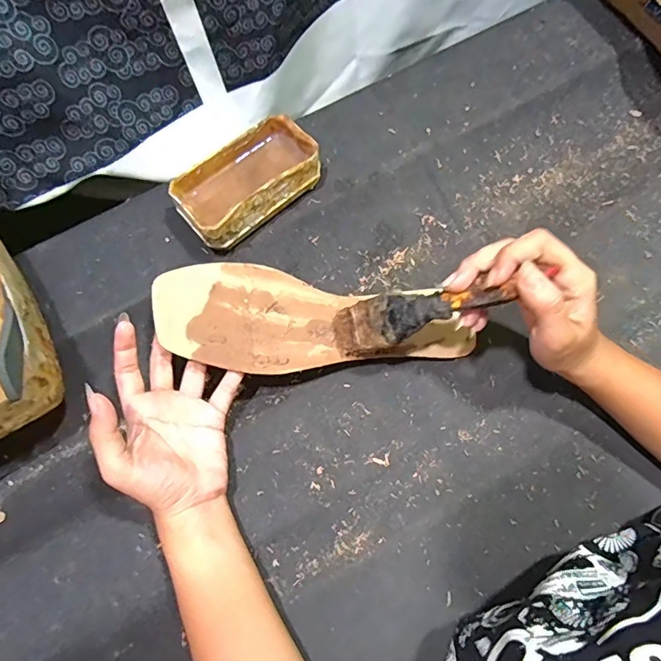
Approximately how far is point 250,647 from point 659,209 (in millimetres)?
473

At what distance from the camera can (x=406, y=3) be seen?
66.0 centimetres

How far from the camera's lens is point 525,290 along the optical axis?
0.28 meters

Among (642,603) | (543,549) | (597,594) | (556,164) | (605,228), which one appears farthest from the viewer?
(556,164)

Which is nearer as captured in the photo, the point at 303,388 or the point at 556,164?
the point at 303,388

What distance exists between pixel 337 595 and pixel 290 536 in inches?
2.04

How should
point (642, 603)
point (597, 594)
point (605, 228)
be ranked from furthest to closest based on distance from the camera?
point (605, 228), point (597, 594), point (642, 603)

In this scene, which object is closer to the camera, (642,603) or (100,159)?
(642,603)

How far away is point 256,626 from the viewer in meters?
0.31

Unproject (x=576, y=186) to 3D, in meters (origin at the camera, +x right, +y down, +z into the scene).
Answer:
(0.238, -0.140, 0.477)

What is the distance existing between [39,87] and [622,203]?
540mm

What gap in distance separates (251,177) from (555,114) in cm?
31.2

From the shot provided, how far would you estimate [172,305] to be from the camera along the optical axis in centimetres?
37.8

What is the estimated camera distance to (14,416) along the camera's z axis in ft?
1.15

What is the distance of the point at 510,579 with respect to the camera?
342 mm

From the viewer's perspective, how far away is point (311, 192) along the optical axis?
1.494 feet

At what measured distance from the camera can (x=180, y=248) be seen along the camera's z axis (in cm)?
44.3

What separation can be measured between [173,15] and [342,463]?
0.44m

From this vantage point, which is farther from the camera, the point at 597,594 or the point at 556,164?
the point at 556,164

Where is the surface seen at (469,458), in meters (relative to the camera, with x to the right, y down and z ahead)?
(0.106, 0.097, 0.374)

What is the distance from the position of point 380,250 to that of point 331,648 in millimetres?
321

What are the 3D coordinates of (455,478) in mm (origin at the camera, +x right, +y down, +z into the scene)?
(94, 111, 370)

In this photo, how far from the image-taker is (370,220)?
18.39 inches
